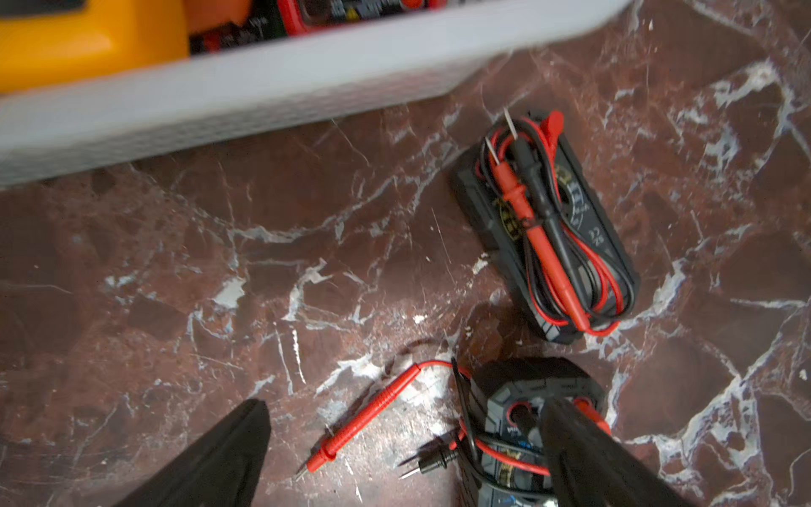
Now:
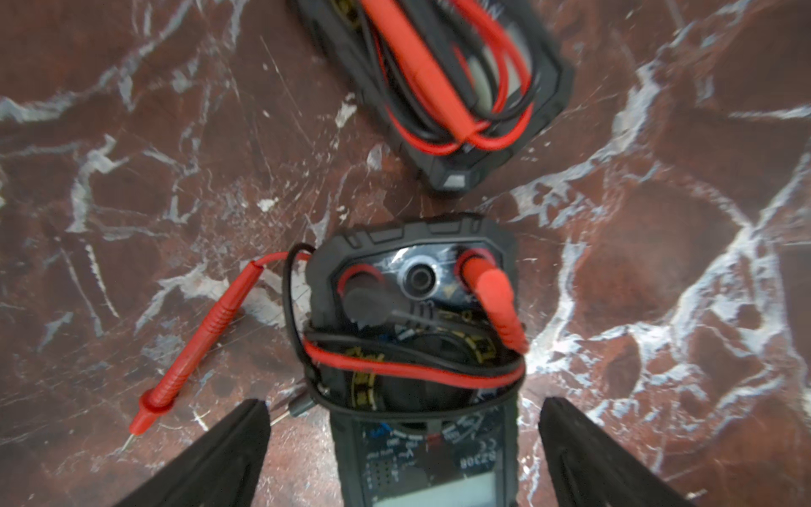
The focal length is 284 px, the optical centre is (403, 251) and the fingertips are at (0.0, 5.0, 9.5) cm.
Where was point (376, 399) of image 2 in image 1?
[509, 480]
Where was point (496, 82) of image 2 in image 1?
[598, 290]
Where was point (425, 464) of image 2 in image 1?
out of view
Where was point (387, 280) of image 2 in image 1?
[532, 410]
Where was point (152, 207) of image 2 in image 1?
[342, 310]
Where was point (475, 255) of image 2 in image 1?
[582, 400]
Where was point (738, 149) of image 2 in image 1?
[734, 323]
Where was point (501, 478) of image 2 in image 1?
out of view
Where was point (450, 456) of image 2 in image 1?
out of view
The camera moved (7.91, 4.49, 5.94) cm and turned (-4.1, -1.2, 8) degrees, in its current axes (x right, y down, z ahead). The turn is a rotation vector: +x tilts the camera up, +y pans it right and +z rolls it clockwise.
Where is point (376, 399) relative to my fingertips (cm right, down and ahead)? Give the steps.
Same point in image 1: (509, 480)
Lens distortion: small
Without the rotation = (509, 480) rotated by (4.1, 1.2, -8) degrees = (539, 434)
Parallax in x = 539 - 376 = 163 px
Pixels from centre = 539 - 403 = 136 px
Depth = (focal length · move right - pixels from centre · move ahead) / parallax = (284 · 7.91 - 136 · 5.94) / 163 = (2246.44 - 807.84) / 163 = 1438.6 / 163 = 8.8 cm
Right of the camera ≈ -0.8 cm
Down from the camera ≈ 4.3 cm
Offset = (right, down, depth) - fingertips = (-0.8, 4.3, 8.8) - (0.0, 5.0, 9.5) = (-0.8, -0.7, -0.7) cm
Is that point where the fingertips would close? yes
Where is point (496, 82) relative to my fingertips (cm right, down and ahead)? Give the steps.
Same point in image 1: (598, 290)
Lens distortion: small, but non-square pixels can throw off triangulation
Depth by eye ≈ 9.1 cm
Right of the camera ≈ 3.0 cm
Down from the camera ≈ -5.1 cm
Offset = (right, down, depth) - fingertips = (3.0, -5.1, 9.1) - (0.0, 5.0, 9.5) = (3.0, -10.1, -0.4) cm
Is that point where the fingertips would close? no
